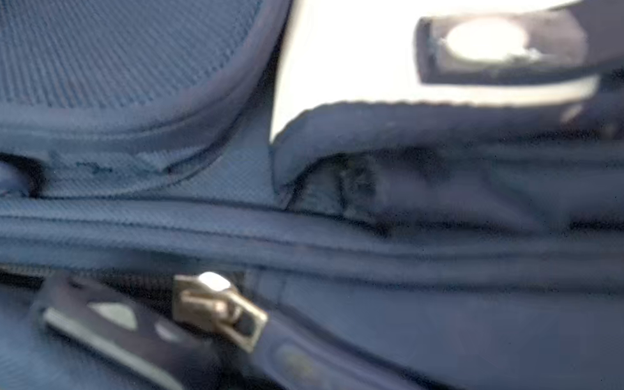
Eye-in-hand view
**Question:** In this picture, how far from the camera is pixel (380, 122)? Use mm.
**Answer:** 76

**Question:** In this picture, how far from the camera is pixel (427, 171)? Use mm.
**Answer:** 79

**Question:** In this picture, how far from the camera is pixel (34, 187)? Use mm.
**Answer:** 81

